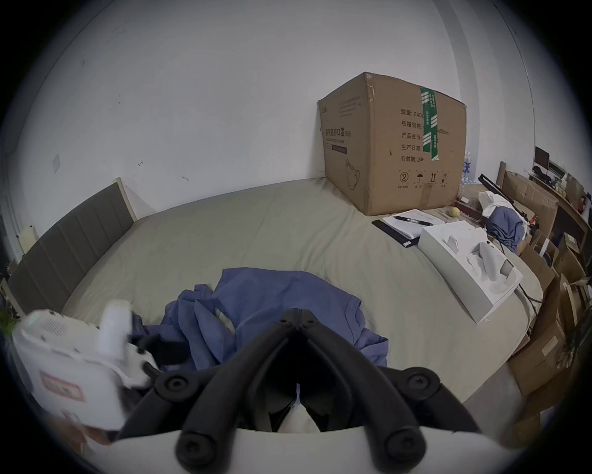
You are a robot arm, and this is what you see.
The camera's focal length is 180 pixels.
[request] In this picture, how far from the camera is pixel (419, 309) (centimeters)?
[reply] Seen from the camera, pixel (419, 309) lies at a depth of 27.3 cm.
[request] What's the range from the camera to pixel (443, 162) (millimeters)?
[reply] Along the camera's viewing axis, pixel (443, 162) is 499 mm out.
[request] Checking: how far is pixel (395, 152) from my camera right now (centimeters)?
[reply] Pixel (395, 152) appears at a camera distance of 48.1 cm.
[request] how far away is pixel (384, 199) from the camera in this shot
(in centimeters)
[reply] Pixel (384, 199) lies at roughly 57.5 cm from the camera.
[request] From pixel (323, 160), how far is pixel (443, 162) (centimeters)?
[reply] From pixel (323, 160) to pixel (443, 162) it is 72.1 cm.
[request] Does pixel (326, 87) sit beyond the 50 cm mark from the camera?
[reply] yes
